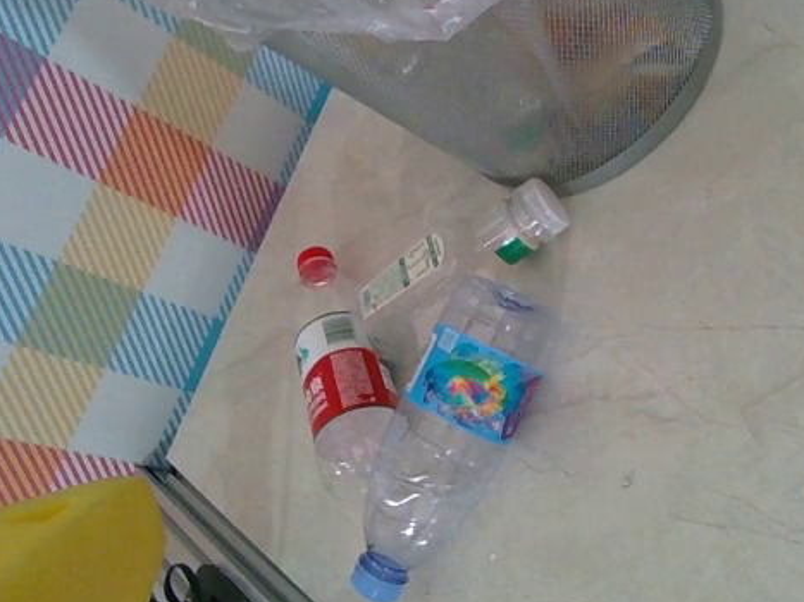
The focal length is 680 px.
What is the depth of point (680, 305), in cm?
38.1
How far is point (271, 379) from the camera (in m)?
0.63
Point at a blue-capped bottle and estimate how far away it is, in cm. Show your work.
Location: (479, 375)
Edge pixels: (370, 599), (517, 292)
Size in pixels = sqrt((517 - 370)**2 + (599 - 292)**2) = 340 px
Real size ~ 19.9 cm
Distance from the camera = focal length * real size / size in pixels = 680 * 19.9 / 340 = 39.8 cm
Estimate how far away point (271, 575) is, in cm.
52.0
